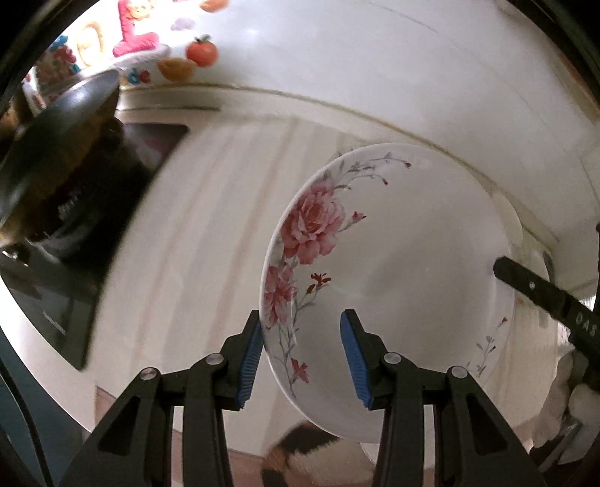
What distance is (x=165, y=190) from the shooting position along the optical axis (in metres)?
0.29

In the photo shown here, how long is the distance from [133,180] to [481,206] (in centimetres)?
44.6

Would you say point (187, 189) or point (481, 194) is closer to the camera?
point (481, 194)

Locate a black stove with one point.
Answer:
(56, 300)

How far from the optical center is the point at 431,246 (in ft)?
0.56

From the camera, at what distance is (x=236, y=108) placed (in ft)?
1.17

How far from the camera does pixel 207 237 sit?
10.80 inches

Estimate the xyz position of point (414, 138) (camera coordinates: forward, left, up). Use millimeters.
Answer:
(356, -210, 218)

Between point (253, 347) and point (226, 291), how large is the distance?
179 millimetres

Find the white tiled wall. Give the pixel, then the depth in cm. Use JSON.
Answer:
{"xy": [375, 64], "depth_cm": 24.5}

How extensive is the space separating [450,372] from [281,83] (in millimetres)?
428

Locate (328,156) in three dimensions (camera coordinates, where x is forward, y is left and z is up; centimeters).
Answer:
(34.9, -4.1, 16.0)

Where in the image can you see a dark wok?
(56,150)

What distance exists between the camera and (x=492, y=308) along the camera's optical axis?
151 millimetres

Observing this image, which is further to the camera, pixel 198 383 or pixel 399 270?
pixel 399 270

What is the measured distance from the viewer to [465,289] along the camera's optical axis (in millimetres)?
168

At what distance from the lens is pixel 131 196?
27.0cm

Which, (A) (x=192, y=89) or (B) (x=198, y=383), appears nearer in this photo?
(B) (x=198, y=383)

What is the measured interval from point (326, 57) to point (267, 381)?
45.0cm

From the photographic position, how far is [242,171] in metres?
0.32
